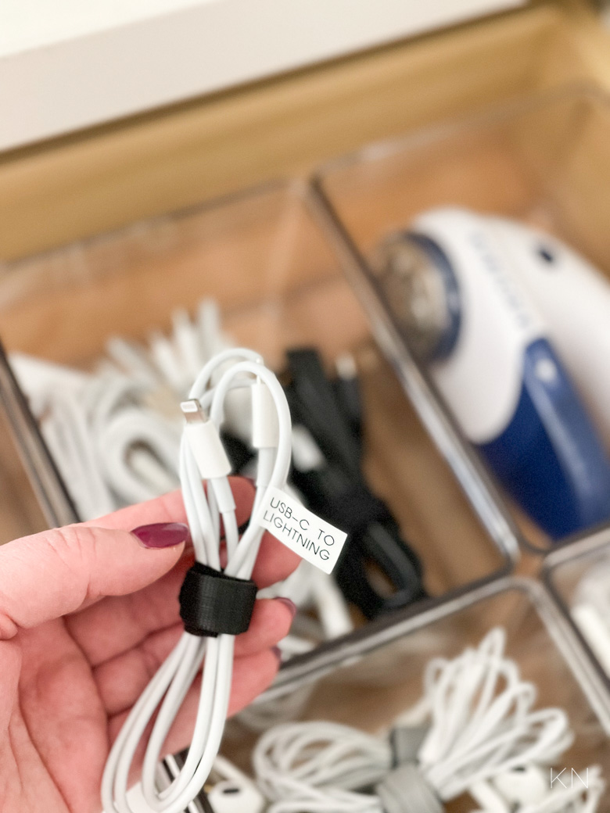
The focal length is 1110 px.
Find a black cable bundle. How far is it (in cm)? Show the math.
Position in the image: (349, 492)
Edges: (300, 351), (390, 607)
Size in pixels = √((390 − 300)² + (607 − 351)²) = 271 px
Real size ≈ 9.4 cm
Distance = focal length × real size / size in pixels = 1110 × 9.4 / 271 = 38.5 cm
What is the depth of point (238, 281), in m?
0.472
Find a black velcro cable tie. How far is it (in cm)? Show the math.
Position in the image: (216, 602)
Edges: (180, 591), (251, 613)
Size in pixels = √((251 − 180)² + (613 − 591)²) = 74 px
Real size ≈ 1.9 cm
Distance = focal length × real size / size in pixels = 1110 × 1.9 / 74 = 28.5 cm
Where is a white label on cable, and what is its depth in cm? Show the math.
Position in the image: (302, 529)
Edges: (263, 499), (338, 558)
Size in pixels = √((338 − 263)² + (558 − 499)²) = 95 px
Real size ≈ 2.3 cm
Distance = focal length × real size / size in pixels = 1110 × 2.3 / 95 = 26.9 cm
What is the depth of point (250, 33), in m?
0.373
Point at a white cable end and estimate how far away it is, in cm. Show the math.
Position in the image: (205, 442)
Edges: (188, 401), (219, 476)
Size in pixels = √((219 − 188)² + (476 − 401)²) = 81 px
Real size ≈ 2.0 cm
Distance = focal length × real size / size in pixels = 1110 × 2.0 / 81 = 27.4 cm
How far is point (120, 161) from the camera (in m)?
0.405
